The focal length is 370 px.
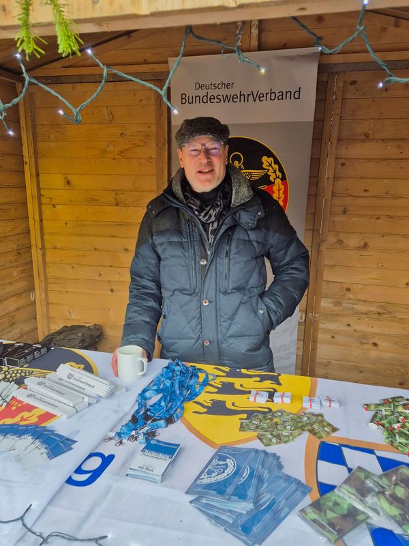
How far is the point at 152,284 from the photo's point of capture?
1.45 metres

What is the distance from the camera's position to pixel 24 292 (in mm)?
3010

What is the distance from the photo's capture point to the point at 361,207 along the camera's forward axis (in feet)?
7.87

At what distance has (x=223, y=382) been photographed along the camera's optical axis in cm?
108

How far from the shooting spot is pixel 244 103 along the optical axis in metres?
2.31

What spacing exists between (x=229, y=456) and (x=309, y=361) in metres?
2.05

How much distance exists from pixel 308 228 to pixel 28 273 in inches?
87.6

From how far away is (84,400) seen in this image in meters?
0.95

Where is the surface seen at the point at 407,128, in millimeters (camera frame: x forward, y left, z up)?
(2234, -1226, 869)

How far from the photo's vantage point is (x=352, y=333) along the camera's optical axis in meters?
2.57

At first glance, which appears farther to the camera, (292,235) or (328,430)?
(292,235)

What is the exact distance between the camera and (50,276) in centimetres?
306

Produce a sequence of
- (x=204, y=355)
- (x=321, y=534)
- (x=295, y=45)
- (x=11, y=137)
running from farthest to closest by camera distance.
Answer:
1. (x=11, y=137)
2. (x=295, y=45)
3. (x=204, y=355)
4. (x=321, y=534)

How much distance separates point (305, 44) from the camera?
2248 mm

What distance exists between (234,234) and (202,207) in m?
0.19

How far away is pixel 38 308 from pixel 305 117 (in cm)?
252

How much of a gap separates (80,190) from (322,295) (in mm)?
1942

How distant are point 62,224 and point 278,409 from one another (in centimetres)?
250

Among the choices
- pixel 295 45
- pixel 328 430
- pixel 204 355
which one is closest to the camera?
pixel 328 430

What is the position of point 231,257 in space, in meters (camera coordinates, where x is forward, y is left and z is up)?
(1.35, -0.10, 0.06)

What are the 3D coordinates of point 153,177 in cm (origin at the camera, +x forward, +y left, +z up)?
(265, 37, 68)

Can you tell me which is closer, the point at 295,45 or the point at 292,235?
the point at 292,235

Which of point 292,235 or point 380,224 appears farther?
point 380,224
